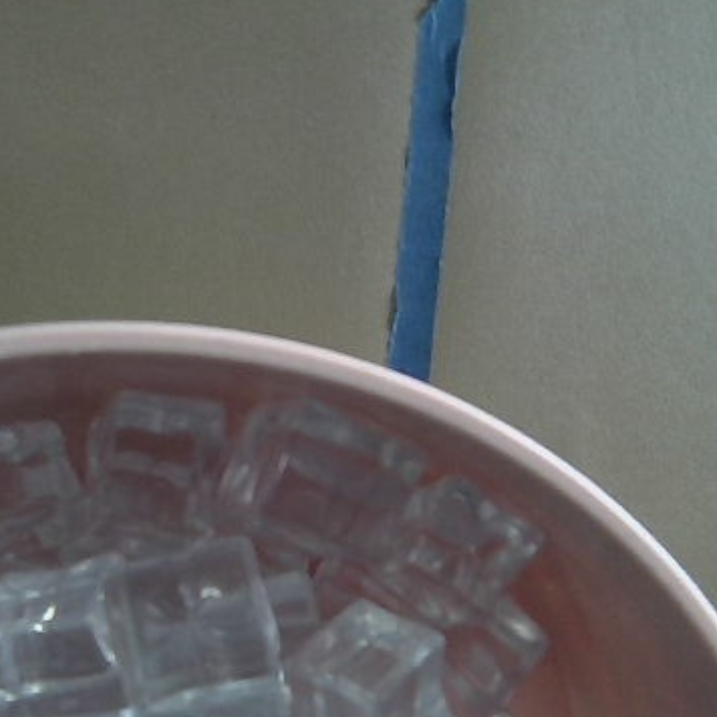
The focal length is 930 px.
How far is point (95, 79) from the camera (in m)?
0.199
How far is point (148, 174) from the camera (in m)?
0.203
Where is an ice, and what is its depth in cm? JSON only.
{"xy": [373, 713], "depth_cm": 16.1}
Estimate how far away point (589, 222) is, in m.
0.214
